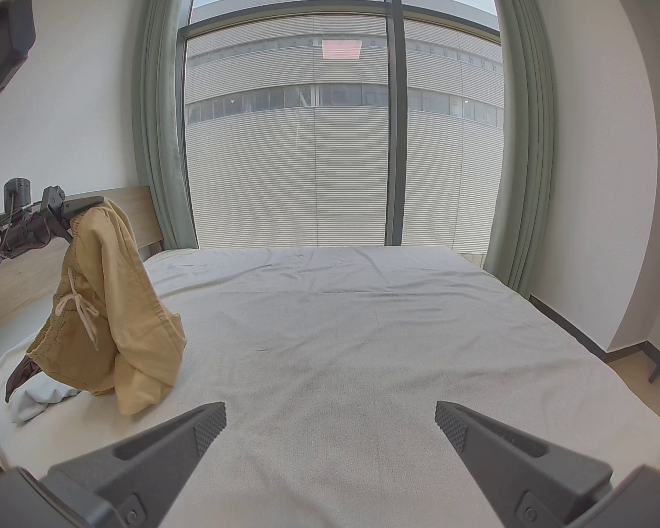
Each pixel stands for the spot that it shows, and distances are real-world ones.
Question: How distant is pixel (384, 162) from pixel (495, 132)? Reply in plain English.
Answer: It's about 79.8 centimetres.

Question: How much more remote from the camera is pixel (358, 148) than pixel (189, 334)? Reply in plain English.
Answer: 85.9 centimetres, approximately.

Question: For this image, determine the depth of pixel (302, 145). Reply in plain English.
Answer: Close to 139.2 centimetres.

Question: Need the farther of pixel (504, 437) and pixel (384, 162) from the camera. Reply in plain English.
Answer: Pixel (384, 162) is farther.

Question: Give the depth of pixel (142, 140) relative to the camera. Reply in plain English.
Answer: 114.6 centimetres, roughly.

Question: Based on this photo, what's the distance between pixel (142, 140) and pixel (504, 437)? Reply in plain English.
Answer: That's roughly 190.8 centimetres.

